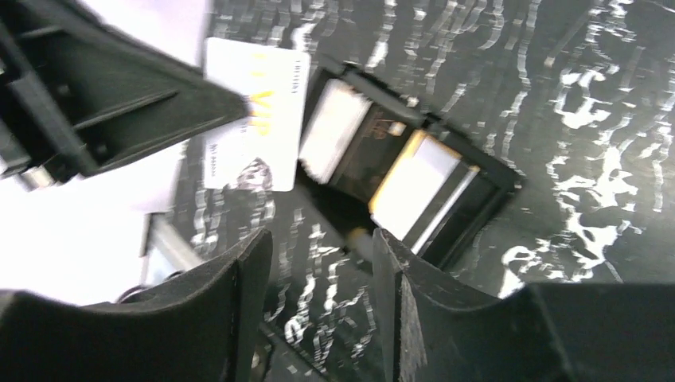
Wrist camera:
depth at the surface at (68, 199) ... 57.7 centimetres
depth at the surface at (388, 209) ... 30.7 centimetres
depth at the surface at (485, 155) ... 23.8 centimetres
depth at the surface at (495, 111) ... 27.8 centimetres
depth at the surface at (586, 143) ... 23.7 centimetres
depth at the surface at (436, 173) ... 27.9 centimetres
